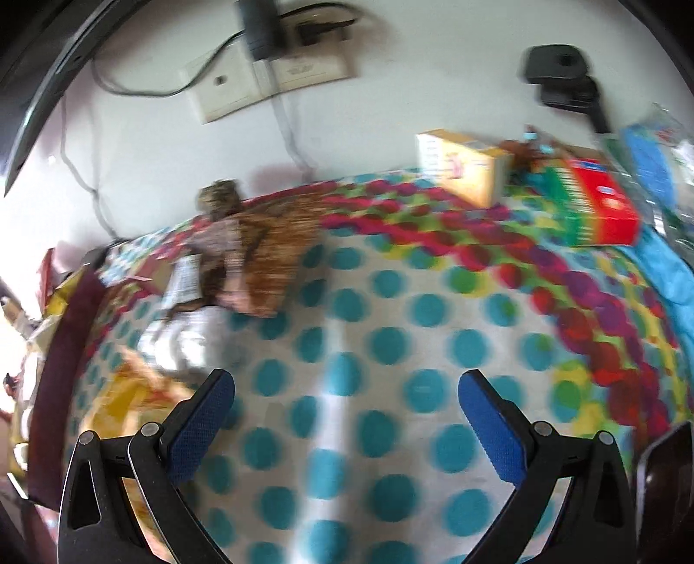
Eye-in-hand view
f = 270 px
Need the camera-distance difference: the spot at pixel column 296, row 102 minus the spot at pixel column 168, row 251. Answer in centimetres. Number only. -6.4
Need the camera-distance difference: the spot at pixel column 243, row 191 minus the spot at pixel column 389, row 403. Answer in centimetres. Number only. 18.7
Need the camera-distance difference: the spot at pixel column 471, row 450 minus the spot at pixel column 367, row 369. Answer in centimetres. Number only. -4.0
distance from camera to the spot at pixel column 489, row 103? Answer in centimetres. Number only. 20.4
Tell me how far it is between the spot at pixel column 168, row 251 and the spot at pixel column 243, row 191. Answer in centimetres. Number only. 12.7
